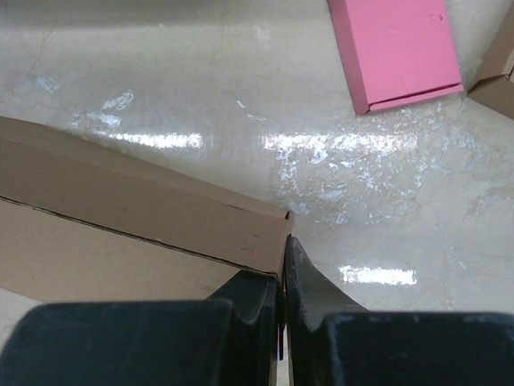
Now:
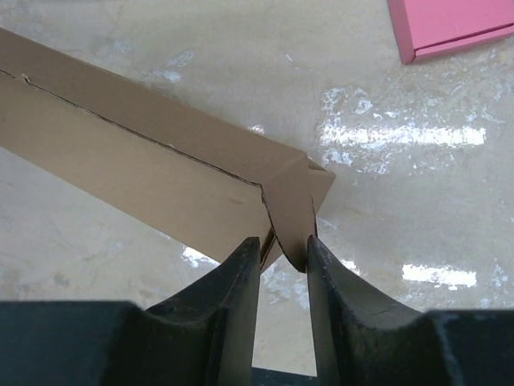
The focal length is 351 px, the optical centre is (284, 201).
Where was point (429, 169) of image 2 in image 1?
[384, 218]
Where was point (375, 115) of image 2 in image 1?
[330, 164]
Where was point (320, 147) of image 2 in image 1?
[277, 197]
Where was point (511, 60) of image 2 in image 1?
[455, 113]
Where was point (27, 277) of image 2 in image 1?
out of view
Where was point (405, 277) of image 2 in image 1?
hidden
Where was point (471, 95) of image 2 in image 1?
[421, 146]
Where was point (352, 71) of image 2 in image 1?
[307, 120]
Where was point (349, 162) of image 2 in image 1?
[306, 212]
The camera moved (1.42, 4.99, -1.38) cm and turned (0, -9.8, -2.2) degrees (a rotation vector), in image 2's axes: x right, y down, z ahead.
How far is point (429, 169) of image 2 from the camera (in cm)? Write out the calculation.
In image 1: (384, 218)
Lens distortion: small
With the camera's turn undone = (384, 218) rotated by (0, 9.8, 2.2) degrees = (452, 224)
Parallax in y = 224 - 169 = 55 px
Pixels from centre = 224 - 201 = 23 px
Depth = (focal length * move down - pixels from centre * move ahead) / parallax = (351 * 4.99 - 23 * (-1.38)) / 55 = (1751.49 - (-31.74)) / 55 = 1783.23 / 55 = 32.4 cm
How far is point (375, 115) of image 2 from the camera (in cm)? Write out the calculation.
In image 1: (330, 164)
Lens distortion: small
With the camera's turn undone = (330, 164) rotated by (0, 9.8, 2.2) degrees = (395, 166)
Parallax in y = 166 - 115 = 51 px
Pixels from centre = 166 - 201 = -35 px
Depth = (focal length * move down - pixels from centre * move ahead) / parallax = (351 * 4.99 - (-35) * (-1.38)) / 51 = (1751.49 - 48.3) / 51 = 1703.19 / 51 = 33.4 cm
